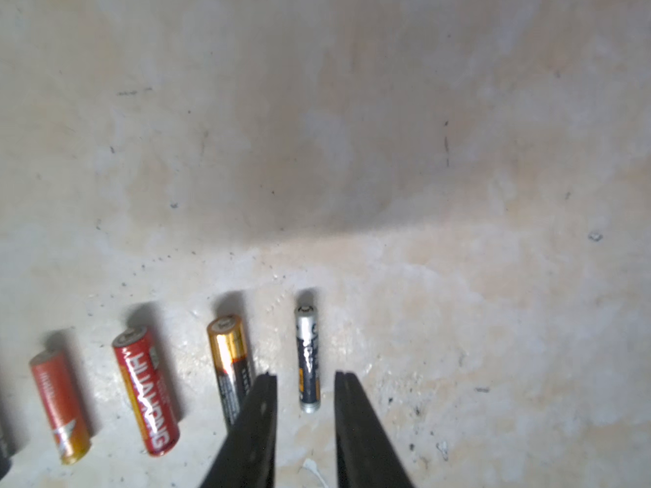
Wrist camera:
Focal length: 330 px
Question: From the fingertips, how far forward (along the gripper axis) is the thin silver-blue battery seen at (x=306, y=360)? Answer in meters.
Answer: 0.035

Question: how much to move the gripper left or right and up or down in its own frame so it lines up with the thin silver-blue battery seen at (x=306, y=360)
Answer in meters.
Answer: 0.002 right, 0.027 down

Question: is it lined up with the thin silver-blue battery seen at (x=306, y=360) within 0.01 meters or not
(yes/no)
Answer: no

